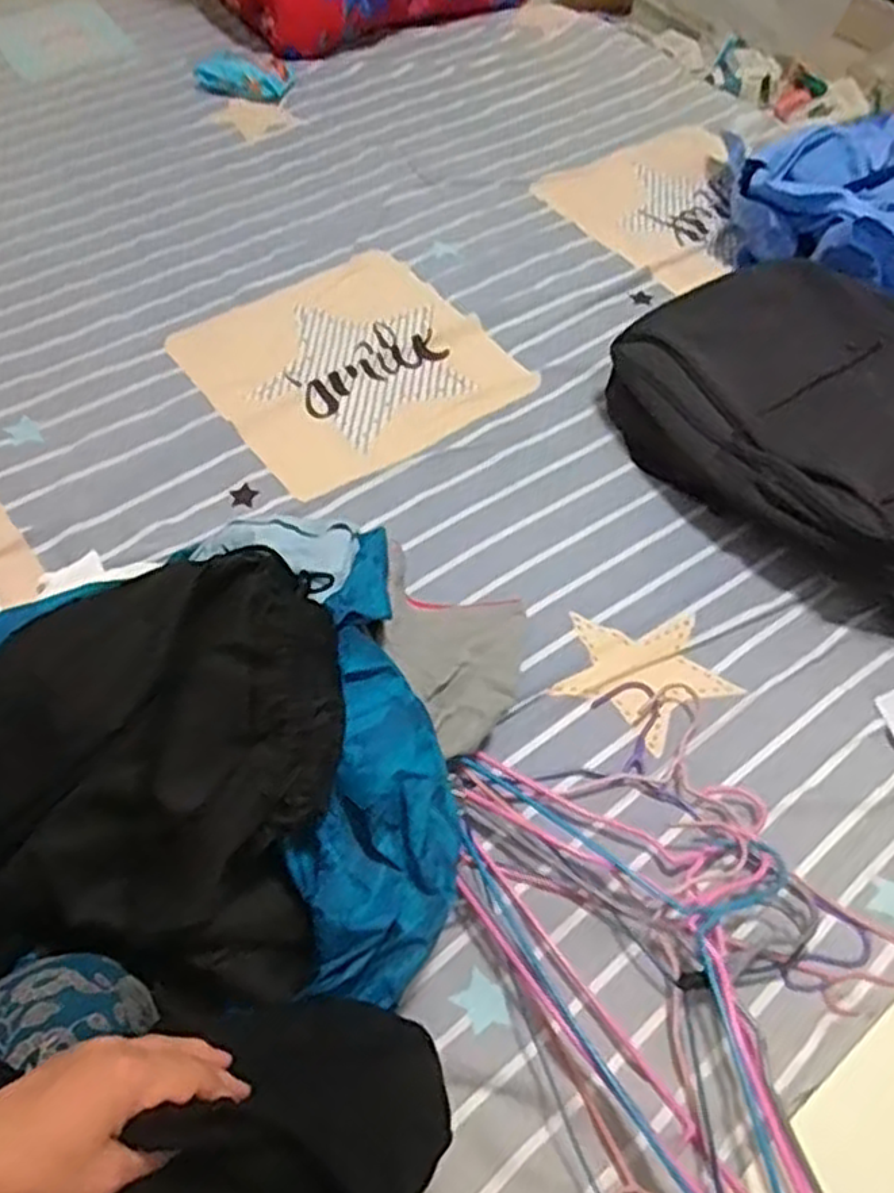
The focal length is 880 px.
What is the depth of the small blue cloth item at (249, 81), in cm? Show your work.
Endpoints: (193, 69), (292, 86)
Actual size: about 15.9 cm
Apparent size = sqrt((292 - 193)^2 + (86 - 69)^2) = 100 px
Distance from the camera = focal length * actual size / apparent size = 880 * 15.9 / 100 = 139.9 cm
